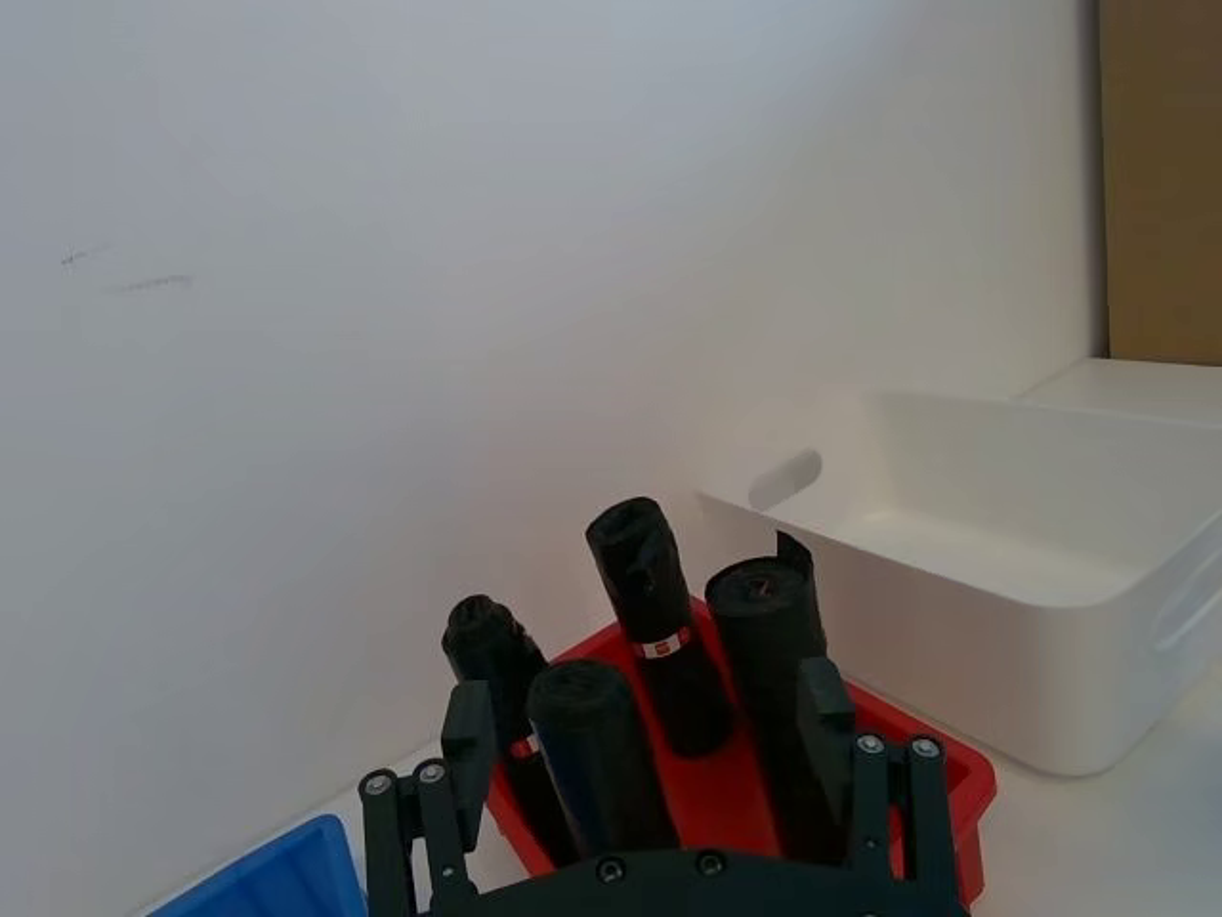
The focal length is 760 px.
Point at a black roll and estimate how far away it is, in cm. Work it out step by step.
Location: (631, 539)
Edge pixels: (628, 640), (691, 617)
Size in pixels = √((691 - 628)² + (640 - 617)²) = 67 px
Real size ≈ 3.7 cm
Depth = focal length × real size / size in pixels = 760 × 3.7 / 67 = 42.0 cm
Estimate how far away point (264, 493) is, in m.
0.456
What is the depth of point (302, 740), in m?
0.493
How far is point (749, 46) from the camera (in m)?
0.572
